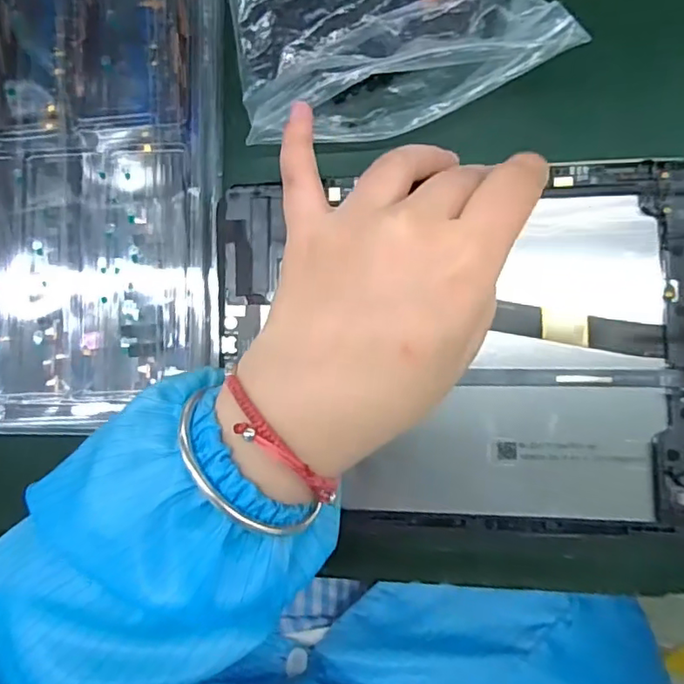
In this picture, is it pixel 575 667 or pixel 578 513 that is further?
pixel 575 667

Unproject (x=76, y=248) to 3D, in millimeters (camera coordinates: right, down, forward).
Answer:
(-122, -43, 239)

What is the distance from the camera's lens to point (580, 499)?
245 mm

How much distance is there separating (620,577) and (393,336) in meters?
0.171

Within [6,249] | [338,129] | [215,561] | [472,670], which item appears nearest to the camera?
[215,561]

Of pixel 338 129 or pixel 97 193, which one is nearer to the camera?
pixel 97 193

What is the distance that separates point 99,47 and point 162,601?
0.771ft

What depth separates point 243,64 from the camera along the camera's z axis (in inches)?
10.65

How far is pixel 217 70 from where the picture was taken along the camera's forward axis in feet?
0.857

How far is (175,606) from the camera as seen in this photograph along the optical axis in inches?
7.07

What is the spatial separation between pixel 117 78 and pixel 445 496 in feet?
0.765

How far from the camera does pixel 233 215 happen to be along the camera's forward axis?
246mm

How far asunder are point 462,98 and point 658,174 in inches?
3.33

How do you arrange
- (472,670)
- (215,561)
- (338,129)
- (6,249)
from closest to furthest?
(215,561) → (6,249) → (338,129) → (472,670)

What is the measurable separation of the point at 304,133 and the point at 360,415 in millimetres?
103

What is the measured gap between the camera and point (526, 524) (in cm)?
24.6

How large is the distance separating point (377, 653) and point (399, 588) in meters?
0.046

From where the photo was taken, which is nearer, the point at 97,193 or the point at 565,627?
the point at 97,193

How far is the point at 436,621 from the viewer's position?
402mm

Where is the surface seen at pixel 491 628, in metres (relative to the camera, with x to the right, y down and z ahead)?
(0.095, 0.190, 0.400)

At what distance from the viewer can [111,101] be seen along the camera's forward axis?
24.1 centimetres

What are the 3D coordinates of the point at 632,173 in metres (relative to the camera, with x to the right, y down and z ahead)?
(0.117, -0.070, 0.250)

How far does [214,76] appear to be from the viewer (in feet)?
0.850
